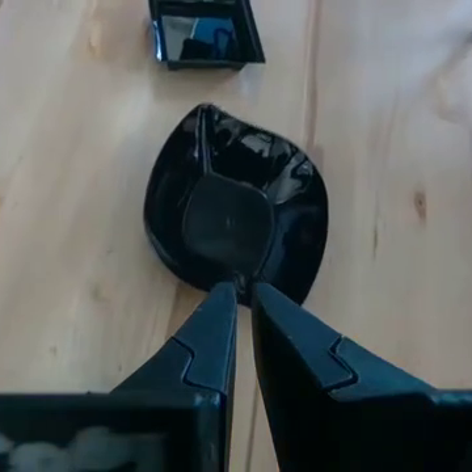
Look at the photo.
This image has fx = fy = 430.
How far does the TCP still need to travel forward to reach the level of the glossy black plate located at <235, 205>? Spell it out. One hundred six millimetres
